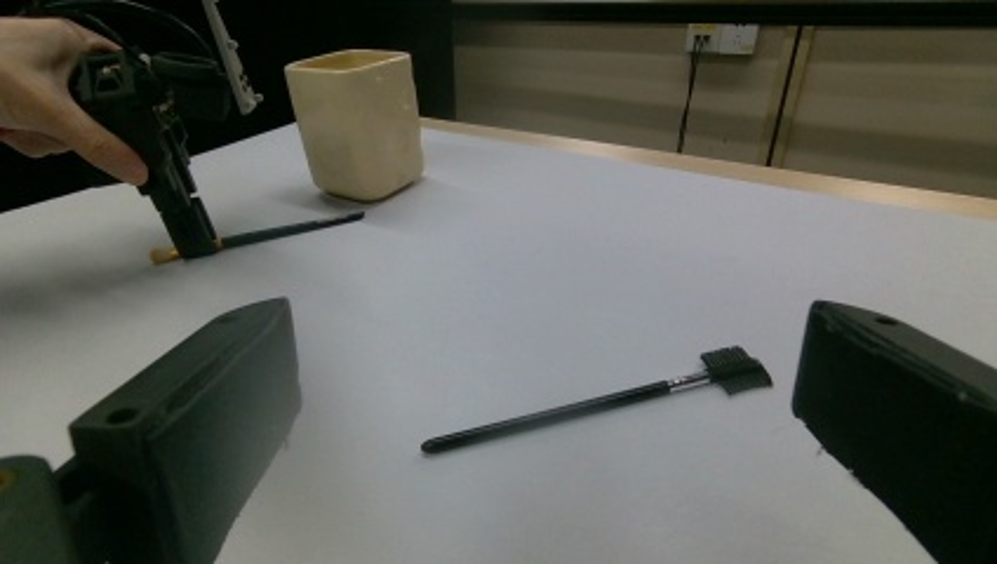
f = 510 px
(1) What's the z-distance of the cup at pixel <351, 88> from the camera? Roughly is fine.
Solution: roughly 38 cm
(2) What's the minimum gripper opening that fits around the cup at pixel <351, 88>? Roughly is fine.
Solution: roughly 10 cm
(3) What's the depth of the black comb-headed brush at pixel <734, 370> in this frame? Roughly is fine.
Solution: roughly 24 cm
